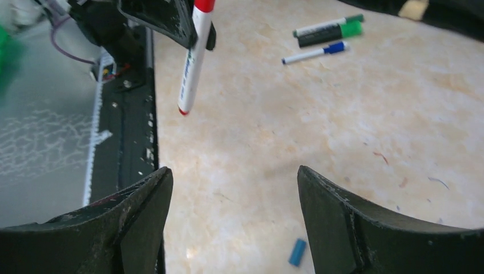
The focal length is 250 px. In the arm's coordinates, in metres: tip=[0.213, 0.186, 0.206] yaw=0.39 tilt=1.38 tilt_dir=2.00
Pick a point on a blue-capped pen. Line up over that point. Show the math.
Blue-capped pen: pixel (338, 47)
Where the gripper would land: (271, 227)
Gap right in the picture ≈ 0.132 m
Gap up in the picture ≈ 0.278 m
Picture right, in the arm's axes = (cos(yaw), sin(yaw)) = (cos(0.39), sin(0.39)) = (0.925, 0.380)
Picture up, in the arm's axes = (-sin(yaw), cos(yaw)) = (-0.380, 0.925)
Move = gap right · picture right + gap up · picture up = 0.132 · (0.925, 0.380) + 0.278 · (-0.380, 0.925) = (0.016, 0.307) m
New position = tip + move = (0.213, 0.186) + (0.016, 0.307) = (0.229, 0.493) m
Distance to move = √(0.016² + 0.307²) = 0.307 m
Lined up already (within 0.02 m)? 0.307 ≥ 0.02, so no
